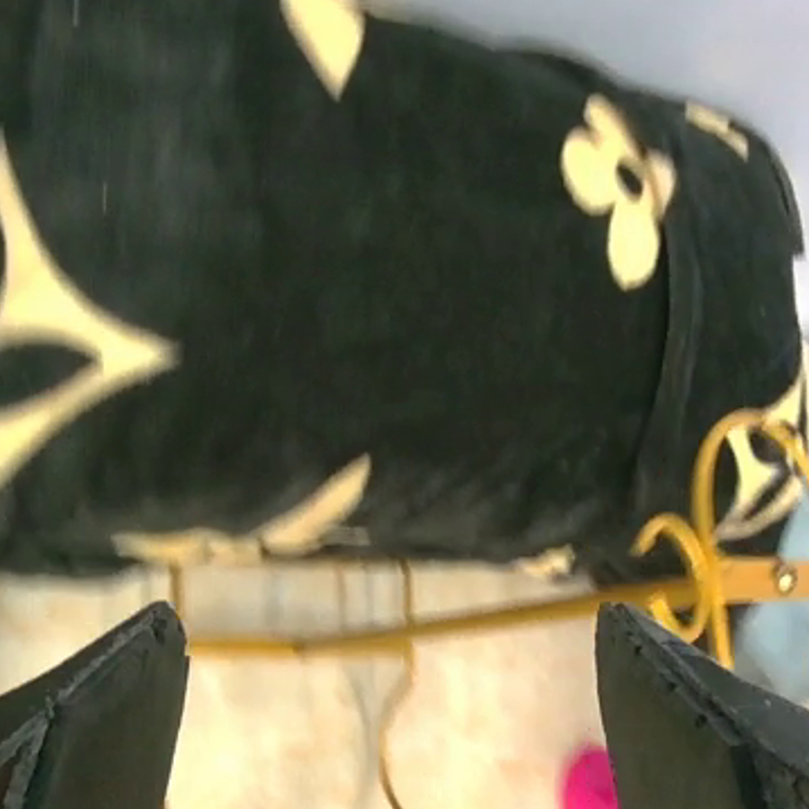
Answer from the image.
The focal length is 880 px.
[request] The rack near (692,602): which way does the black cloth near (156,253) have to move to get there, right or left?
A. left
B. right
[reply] B. right
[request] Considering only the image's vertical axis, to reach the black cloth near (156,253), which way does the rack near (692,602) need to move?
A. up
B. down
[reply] A. up
